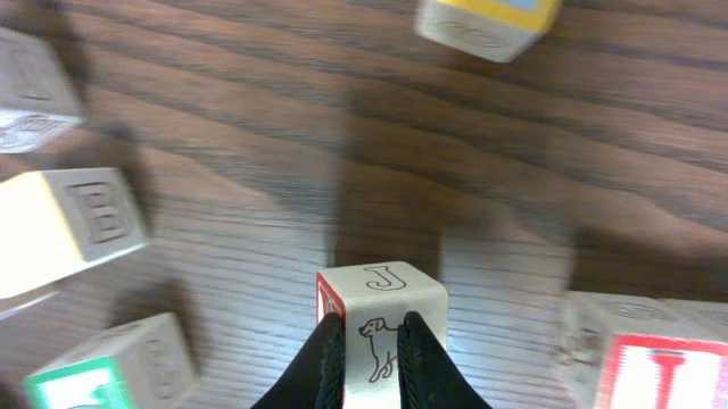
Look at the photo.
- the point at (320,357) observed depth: 7cm
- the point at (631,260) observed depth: 12cm
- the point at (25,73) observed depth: 11cm
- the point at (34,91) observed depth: 11cm
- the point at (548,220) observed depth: 12cm
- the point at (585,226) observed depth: 12cm
